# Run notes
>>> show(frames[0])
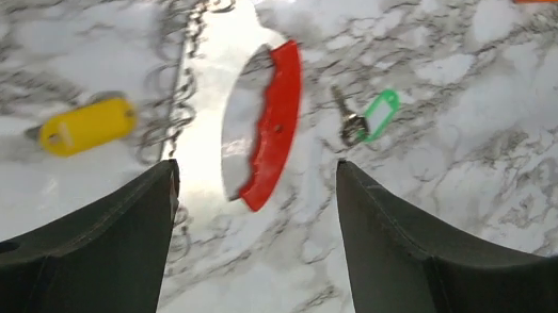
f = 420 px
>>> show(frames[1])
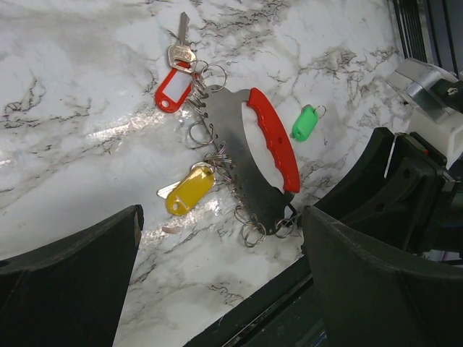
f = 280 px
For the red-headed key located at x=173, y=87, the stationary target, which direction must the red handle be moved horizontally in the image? Left
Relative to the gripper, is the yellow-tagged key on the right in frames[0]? No
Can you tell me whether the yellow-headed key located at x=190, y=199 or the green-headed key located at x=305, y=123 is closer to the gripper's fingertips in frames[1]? The yellow-headed key
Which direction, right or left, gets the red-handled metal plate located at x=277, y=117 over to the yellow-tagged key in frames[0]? Left
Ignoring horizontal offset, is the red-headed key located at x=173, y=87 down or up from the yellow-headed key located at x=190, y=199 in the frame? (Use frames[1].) Up
